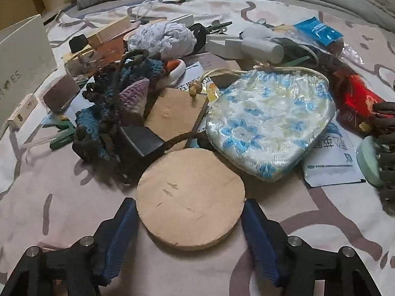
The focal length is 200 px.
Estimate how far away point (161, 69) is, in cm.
15.2
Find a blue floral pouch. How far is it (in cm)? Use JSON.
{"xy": [266, 122], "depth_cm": 12.3}
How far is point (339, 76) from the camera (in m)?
0.15
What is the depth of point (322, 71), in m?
0.15
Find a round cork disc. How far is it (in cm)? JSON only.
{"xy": [189, 203], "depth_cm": 10.9}
